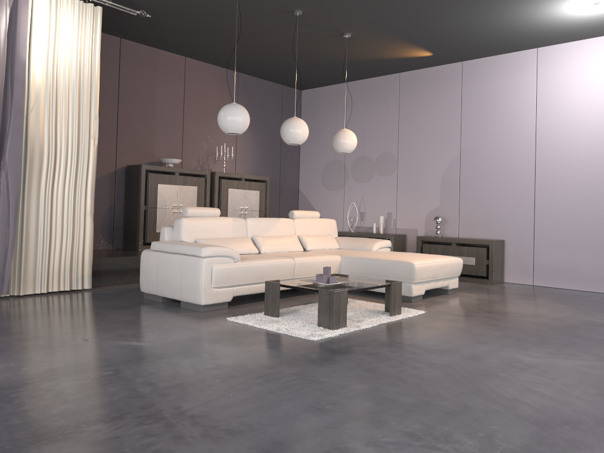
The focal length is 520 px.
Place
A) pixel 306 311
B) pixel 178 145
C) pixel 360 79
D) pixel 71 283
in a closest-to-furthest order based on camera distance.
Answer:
pixel 306 311
pixel 71 283
pixel 178 145
pixel 360 79

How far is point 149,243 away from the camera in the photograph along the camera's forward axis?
6893 millimetres

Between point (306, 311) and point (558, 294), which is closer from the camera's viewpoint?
point (306, 311)

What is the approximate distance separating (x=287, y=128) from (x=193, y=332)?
103 inches

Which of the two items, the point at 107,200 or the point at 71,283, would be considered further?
the point at 107,200

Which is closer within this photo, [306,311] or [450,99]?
[306,311]

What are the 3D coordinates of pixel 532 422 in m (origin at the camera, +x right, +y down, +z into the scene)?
(0.94, 0.91, 2.13)

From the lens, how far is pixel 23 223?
4721 mm

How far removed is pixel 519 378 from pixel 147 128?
566 cm

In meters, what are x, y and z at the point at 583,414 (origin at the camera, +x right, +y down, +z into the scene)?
(1.20, 0.92, 2.23)

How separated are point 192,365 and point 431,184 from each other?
17.9 feet

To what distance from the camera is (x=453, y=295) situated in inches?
219

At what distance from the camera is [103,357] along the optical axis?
9.48 ft

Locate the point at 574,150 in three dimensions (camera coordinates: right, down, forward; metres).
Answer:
(3.28, -0.61, 6.29)

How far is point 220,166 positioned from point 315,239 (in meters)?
2.52

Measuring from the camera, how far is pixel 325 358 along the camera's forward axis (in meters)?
2.98

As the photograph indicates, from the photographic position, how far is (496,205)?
689cm

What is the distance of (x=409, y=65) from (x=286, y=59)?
1.78 metres

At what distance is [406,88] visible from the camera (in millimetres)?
7857

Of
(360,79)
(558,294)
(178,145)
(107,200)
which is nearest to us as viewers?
(558,294)

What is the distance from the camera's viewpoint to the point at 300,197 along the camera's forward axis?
920 cm

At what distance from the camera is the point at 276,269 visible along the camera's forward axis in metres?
4.80

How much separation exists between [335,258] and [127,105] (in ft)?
11.3
